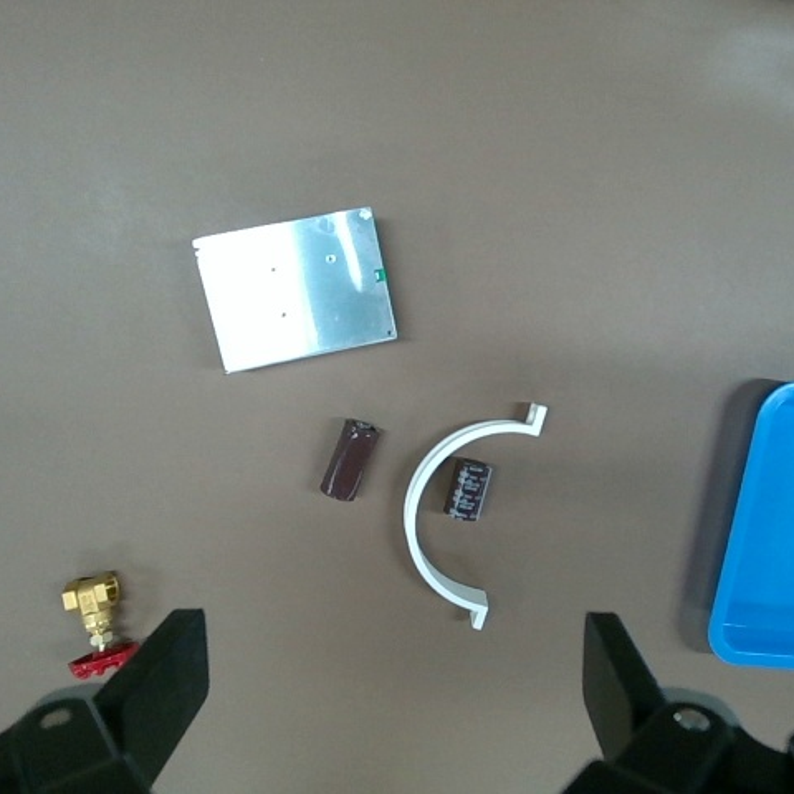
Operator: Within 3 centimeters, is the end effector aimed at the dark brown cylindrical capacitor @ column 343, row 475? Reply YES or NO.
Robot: NO
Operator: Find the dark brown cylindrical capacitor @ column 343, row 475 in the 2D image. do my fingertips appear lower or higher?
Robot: The fingertips are lower in the 2D image.
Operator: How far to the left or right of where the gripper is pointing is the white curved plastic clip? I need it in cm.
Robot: Just about 3.5 centimeters right.
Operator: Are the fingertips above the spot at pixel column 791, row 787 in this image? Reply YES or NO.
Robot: YES.
